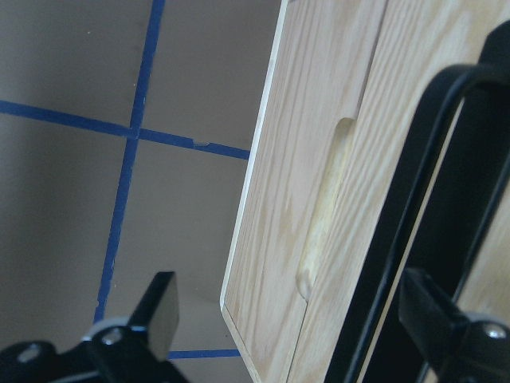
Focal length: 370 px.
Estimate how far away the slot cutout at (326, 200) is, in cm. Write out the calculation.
Actual size ≈ 12.1 cm
Edge pixels: (301, 294), (348, 118)
Size in pixels = √((348 - 301)² + (294 - 118)²) = 182 px
Depth = focal length · actual size / size in pixels = 370 · 12.1 / 182 = 24.6 cm
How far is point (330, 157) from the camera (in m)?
0.243
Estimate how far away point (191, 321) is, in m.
0.412
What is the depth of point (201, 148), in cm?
36.0
